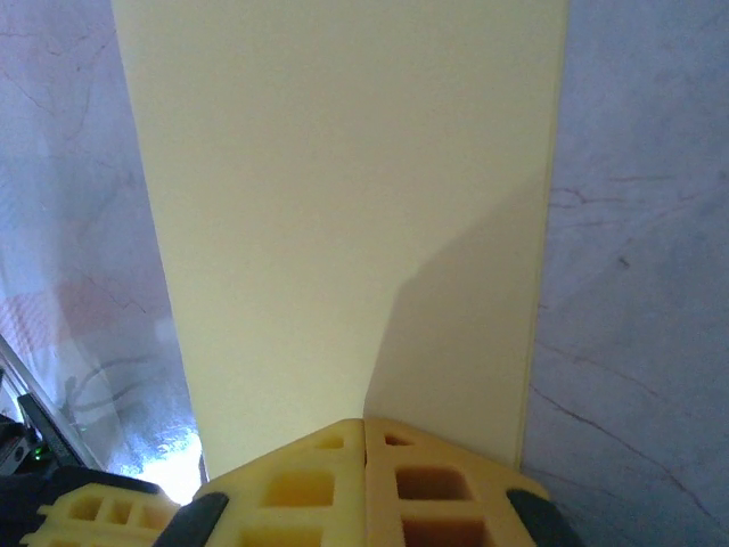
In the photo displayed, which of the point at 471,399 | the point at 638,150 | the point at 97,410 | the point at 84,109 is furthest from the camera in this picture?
the point at 97,410

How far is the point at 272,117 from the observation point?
0.087 metres

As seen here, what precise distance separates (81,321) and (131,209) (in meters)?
0.112

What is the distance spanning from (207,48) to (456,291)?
0.242ft

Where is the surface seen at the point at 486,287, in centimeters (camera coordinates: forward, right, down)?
(6.5, 1.9, 0.2)

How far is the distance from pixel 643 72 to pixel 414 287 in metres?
0.042

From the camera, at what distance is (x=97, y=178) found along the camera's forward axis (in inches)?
6.09

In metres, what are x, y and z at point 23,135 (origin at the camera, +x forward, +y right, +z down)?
(0.199, -0.151, -0.063)

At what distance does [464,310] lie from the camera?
0.226ft

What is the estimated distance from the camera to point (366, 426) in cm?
8.5

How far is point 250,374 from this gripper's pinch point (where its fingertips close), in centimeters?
4.2

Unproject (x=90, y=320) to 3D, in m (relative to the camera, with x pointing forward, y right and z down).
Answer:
(0.210, -0.127, 0.022)

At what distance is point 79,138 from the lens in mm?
156

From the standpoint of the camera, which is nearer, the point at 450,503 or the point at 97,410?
the point at 450,503

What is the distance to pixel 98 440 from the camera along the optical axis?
0.891ft

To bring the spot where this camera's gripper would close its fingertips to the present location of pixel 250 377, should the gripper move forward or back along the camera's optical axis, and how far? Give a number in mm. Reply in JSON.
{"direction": "forward", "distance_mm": 28}

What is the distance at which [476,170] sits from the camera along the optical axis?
0.200 ft

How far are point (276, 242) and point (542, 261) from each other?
0.057 metres

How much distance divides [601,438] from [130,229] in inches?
5.68

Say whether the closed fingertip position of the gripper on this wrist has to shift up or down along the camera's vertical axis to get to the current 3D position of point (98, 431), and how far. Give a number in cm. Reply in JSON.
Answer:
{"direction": "down", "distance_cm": 5.8}

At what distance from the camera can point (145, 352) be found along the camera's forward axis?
171 mm

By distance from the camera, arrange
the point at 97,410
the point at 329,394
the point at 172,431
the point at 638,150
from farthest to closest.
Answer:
the point at 97,410 → the point at 172,431 → the point at 329,394 → the point at 638,150

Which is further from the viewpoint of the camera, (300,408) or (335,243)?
(300,408)

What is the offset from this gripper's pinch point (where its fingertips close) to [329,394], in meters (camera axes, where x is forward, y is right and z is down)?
(0.006, -0.008, -0.009)

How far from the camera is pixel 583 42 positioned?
0.049 meters

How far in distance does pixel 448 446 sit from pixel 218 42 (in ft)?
0.296

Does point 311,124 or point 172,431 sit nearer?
point 311,124
